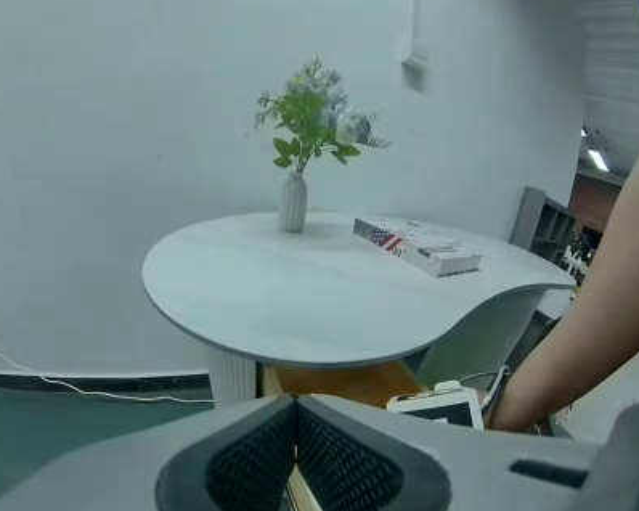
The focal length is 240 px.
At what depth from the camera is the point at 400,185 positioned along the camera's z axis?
0.868 metres

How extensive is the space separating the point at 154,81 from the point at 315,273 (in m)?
0.641

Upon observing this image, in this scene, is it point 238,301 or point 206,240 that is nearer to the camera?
point 238,301

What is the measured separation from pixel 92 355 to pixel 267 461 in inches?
40.77

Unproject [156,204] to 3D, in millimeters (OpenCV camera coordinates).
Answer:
(-445, -150, 580)

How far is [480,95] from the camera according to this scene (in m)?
0.869

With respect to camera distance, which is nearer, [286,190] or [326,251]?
[326,251]

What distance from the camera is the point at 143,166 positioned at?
0.532 metres

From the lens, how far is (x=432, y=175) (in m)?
0.910

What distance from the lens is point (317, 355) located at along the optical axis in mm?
192

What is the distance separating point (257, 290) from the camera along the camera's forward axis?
0.916 ft

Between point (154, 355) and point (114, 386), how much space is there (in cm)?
25.5

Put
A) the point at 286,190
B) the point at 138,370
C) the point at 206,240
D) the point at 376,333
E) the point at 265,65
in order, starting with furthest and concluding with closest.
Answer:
1. the point at 138,370
2. the point at 265,65
3. the point at 286,190
4. the point at 206,240
5. the point at 376,333

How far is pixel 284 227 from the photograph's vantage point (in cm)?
52.1

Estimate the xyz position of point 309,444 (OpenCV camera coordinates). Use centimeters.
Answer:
(-0.3, 7.9, 8.5)

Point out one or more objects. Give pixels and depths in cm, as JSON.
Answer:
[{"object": "drawer", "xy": [358, 388], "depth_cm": 41.6}]

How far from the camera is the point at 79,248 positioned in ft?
1.693

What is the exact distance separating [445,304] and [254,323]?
25.2 cm
